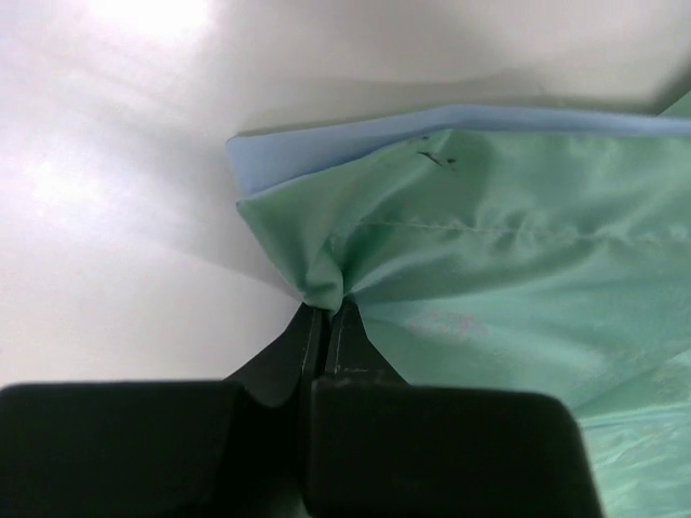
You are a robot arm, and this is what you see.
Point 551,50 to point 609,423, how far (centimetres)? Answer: Somewhere around 17 cm.
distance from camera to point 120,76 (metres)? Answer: It's 0.10 m away.
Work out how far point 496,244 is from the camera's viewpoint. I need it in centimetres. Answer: I'd estimate 14 cm.
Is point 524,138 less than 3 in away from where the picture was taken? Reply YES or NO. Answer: NO.
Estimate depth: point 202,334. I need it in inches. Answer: Estimated at 6 in.
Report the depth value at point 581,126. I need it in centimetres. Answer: Its depth is about 12 cm.
